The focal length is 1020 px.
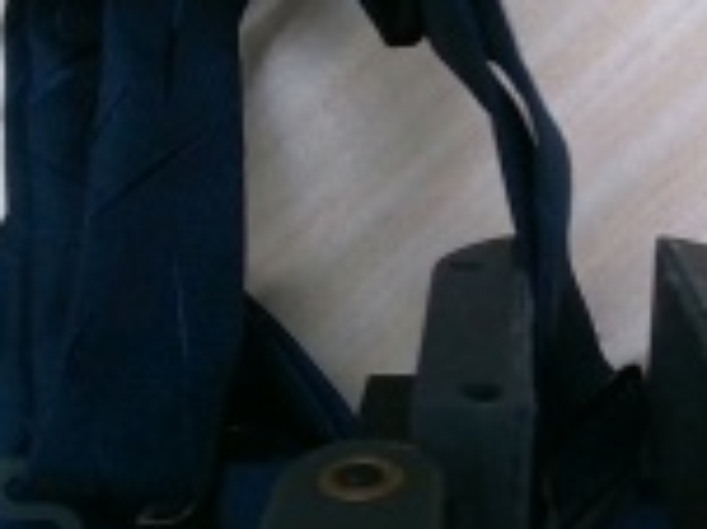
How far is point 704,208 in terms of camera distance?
0.414ft

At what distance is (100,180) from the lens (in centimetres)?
10.5

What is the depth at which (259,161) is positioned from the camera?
0.130 meters

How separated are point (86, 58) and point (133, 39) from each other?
0.010 meters

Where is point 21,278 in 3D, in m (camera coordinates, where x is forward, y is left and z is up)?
(0.117, 0.035, -0.002)

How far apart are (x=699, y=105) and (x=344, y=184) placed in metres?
0.047

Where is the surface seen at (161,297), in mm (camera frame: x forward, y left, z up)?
(103, 18, -3)

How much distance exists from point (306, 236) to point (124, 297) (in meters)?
0.031

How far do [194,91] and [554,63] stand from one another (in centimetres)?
4.6

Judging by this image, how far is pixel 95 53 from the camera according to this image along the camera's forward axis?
0.118m

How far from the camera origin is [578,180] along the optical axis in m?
0.127

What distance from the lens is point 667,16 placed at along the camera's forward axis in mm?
128

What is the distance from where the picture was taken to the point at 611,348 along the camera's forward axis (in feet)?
0.410

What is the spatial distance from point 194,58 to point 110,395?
36 millimetres

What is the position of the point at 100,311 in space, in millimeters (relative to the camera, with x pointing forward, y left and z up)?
(103, 24, -5)

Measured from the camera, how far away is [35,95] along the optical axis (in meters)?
0.117

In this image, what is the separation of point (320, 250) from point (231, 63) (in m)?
0.026

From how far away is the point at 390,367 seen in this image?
0.413 ft
